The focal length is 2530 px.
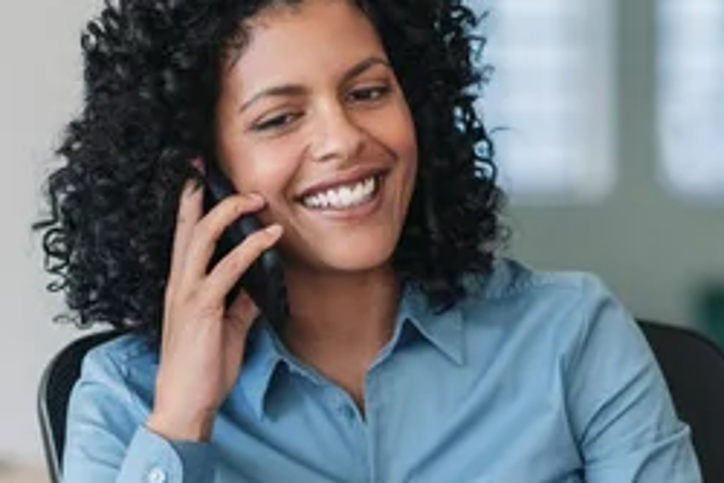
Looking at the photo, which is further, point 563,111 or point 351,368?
point 563,111

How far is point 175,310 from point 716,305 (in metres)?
5.54

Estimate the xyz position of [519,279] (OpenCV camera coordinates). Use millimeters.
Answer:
(125, 30, 1996)

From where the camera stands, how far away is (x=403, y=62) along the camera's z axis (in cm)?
202

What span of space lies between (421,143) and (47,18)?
227cm

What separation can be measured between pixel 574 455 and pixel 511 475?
0.07 meters

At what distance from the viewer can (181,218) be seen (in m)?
1.91

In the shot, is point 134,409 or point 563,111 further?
point 563,111

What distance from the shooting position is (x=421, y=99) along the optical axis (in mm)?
2031

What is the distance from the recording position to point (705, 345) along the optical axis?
6.77 feet

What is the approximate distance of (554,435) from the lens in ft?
6.20

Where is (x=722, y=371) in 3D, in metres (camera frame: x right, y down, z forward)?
(0.29, 0.11, 2.05)

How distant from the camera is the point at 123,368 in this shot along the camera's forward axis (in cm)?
190

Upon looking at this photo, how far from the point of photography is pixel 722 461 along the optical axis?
2028 millimetres

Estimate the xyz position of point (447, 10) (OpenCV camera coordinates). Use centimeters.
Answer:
(7, -19, 205)

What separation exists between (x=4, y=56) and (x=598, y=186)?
11.9 feet

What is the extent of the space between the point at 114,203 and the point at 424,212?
24cm

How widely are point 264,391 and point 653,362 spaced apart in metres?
0.30

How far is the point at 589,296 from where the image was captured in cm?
197

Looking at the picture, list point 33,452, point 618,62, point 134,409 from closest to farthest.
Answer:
point 134,409 → point 33,452 → point 618,62

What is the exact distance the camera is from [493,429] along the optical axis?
1.90 meters

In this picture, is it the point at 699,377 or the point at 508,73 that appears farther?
the point at 508,73

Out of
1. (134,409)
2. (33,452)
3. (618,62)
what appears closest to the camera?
(134,409)
